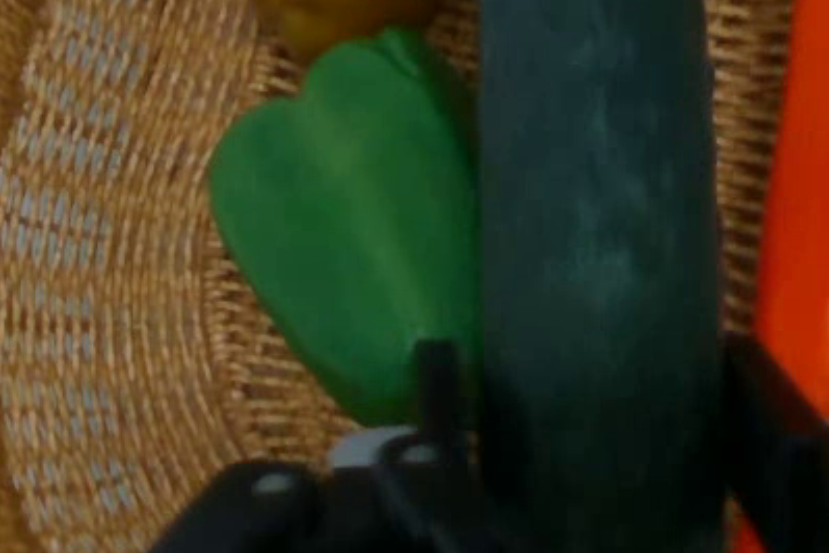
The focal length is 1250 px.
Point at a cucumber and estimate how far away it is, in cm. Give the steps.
Location: (599, 186)
Edge pixels: (480, 180), (713, 180)
Size in the image = 713 - 480 = 233 px
True size ~ 3.2 cm
Depth = focal length * true size / size in the image = 1250 * 3.2 / 233 = 17.2 cm
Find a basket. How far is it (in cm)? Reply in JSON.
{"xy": [90, 362], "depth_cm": 33.3}
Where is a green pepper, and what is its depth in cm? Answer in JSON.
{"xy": [345, 181], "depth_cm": 26.0}
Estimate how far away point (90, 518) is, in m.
0.316
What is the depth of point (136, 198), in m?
0.341
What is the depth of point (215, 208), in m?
0.275
